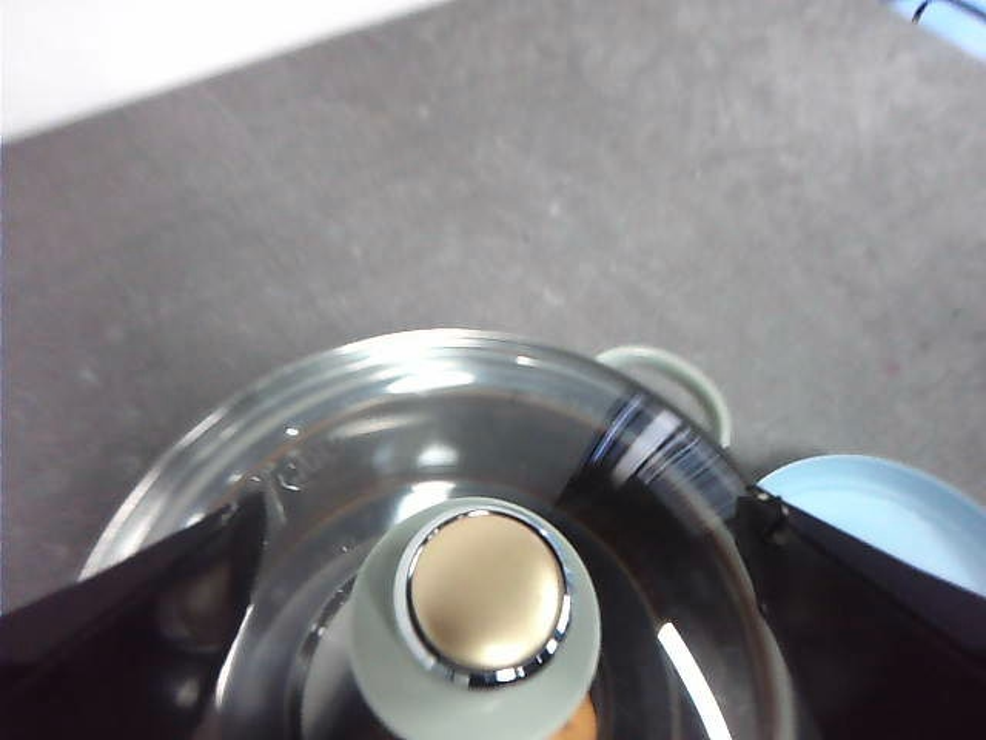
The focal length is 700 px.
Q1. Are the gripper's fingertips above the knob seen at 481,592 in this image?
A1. yes

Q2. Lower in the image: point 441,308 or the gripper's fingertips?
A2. the gripper's fingertips

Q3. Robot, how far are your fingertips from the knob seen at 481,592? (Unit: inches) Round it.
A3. 2

